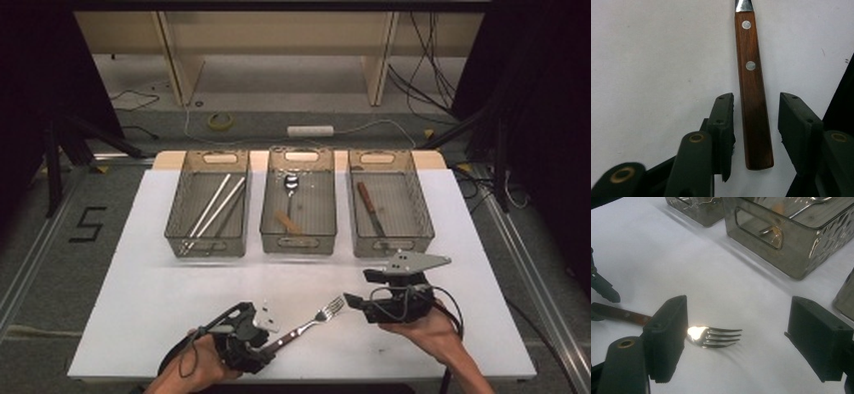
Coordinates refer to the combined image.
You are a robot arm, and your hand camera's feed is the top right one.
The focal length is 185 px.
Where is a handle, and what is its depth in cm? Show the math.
Pixel: (751, 91)
Opposite edges: (739, 82), (762, 80)
Span in pixels = sqrt((762 - 739)^2 + (82 - 80)^2) = 23 px
Real span: about 1.4 cm
Depth = focal length * real span / span in pixels = 185 * 1.4 / 23 = 11.3 cm
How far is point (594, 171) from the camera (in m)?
0.11
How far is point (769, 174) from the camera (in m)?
0.12
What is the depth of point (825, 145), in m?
0.07
